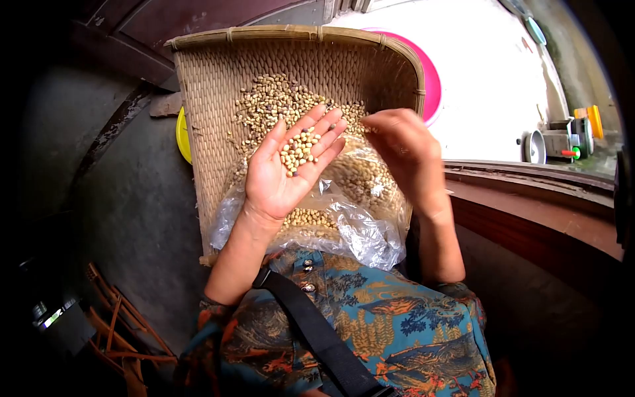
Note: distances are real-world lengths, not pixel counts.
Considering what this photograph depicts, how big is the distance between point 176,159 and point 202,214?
0.657 m

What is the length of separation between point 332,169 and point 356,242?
13.6 cm

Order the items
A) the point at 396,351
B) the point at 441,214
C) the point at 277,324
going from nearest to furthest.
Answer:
the point at 396,351
the point at 277,324
the point at 441,214

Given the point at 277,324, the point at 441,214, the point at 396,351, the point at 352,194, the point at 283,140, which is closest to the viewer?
the point at 396,351

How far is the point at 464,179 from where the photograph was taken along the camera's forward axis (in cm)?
44.4

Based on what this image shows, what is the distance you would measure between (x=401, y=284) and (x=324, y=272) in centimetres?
9.7

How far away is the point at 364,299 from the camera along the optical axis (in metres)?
0.193

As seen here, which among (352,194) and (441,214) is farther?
(352,194)

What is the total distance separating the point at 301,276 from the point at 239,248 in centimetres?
9.2

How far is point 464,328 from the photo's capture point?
0.470 feet

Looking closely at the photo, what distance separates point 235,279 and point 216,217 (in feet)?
0.355

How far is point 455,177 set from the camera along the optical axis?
48.7cm

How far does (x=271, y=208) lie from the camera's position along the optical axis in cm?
24.6

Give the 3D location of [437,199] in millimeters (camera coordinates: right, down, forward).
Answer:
(134, 2, 203)

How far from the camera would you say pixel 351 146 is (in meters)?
0.334

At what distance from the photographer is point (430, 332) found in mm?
151

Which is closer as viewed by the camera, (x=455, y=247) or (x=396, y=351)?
(x=396, y=351)

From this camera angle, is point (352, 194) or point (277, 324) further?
point (352, 194)

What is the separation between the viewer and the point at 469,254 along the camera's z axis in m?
0.394

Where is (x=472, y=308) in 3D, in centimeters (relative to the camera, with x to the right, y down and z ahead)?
(18.1, 13.1, 16.3)

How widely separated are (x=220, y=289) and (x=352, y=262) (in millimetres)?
201

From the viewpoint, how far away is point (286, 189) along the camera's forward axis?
0.828 feet

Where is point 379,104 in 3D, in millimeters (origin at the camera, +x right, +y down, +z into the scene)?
(109, -172, 335)
